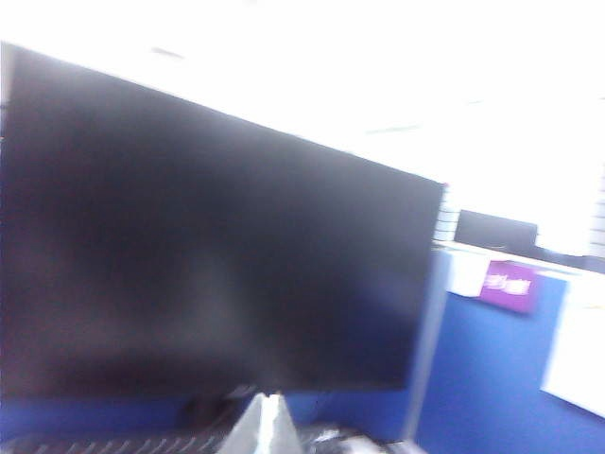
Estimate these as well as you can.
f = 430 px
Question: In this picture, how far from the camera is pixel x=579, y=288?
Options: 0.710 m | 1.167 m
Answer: 0.710 m

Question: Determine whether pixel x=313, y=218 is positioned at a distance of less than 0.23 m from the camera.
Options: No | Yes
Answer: No

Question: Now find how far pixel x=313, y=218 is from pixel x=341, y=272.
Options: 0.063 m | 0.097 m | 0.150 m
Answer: 0.097 m

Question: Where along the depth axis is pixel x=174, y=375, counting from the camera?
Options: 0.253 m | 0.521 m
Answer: 0.521 m

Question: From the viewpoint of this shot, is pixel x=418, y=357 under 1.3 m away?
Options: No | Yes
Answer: Yes

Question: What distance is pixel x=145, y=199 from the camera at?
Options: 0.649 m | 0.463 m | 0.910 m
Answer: 0.463 m

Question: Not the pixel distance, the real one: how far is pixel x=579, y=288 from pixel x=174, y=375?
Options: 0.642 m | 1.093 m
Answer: 0.642 m

